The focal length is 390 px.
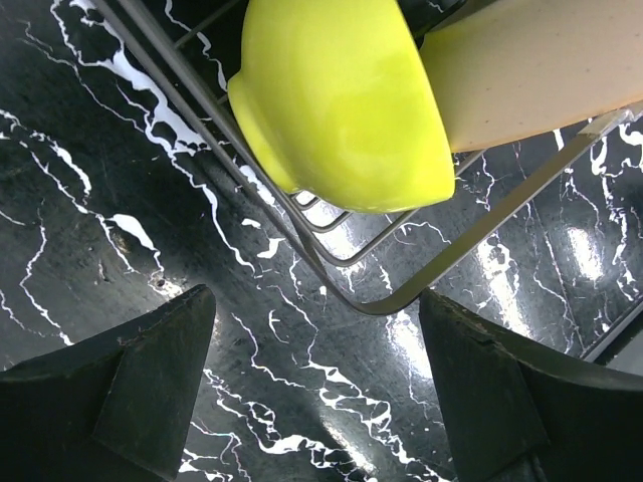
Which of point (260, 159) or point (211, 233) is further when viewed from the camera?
point (211, 233)

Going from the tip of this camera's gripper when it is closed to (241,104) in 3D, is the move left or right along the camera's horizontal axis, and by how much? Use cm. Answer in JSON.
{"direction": "left", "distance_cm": 2.8}

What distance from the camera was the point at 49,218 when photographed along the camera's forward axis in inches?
7.70

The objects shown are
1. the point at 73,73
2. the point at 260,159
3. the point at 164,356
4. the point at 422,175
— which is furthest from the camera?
the point at 73,73

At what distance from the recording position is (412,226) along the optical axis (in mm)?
279

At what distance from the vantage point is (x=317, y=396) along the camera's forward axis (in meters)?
0.287

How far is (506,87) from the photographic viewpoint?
0.374 feet

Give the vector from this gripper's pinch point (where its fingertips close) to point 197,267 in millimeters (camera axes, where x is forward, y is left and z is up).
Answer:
(81, 72, 6)

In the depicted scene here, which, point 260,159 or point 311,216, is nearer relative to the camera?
point 260,159

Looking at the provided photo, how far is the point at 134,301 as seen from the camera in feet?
0.726

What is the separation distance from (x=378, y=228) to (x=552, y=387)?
8.17 inches

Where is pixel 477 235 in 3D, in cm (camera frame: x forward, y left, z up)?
(15.7, -6.2, 0.4)

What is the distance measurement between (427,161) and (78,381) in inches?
4.13

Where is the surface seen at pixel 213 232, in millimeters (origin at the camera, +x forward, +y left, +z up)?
(228, 64, 7)

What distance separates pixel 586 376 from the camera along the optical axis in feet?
0.220

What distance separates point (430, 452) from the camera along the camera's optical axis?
1.152ft

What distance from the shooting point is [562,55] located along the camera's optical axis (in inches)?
4.07

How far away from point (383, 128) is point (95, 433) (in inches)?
4.02

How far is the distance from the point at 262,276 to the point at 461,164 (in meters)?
0.161

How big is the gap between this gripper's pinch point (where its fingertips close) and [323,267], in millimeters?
109

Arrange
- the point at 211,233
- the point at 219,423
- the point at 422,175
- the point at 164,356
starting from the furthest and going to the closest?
the point at 219,423, the point at 211,233, the point at 422,175, the point at 164,356

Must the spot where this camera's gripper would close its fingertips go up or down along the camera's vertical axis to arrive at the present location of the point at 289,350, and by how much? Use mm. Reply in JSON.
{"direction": "down", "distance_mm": 53}

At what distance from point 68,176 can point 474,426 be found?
207 millimetres

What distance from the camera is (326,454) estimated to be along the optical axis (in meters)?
0.305

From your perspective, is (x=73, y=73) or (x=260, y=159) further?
(x=73, y=73)

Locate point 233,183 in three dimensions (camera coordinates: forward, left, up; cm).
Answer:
(22.5, 5.1, 3.5)

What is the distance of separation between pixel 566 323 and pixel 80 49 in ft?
1.425
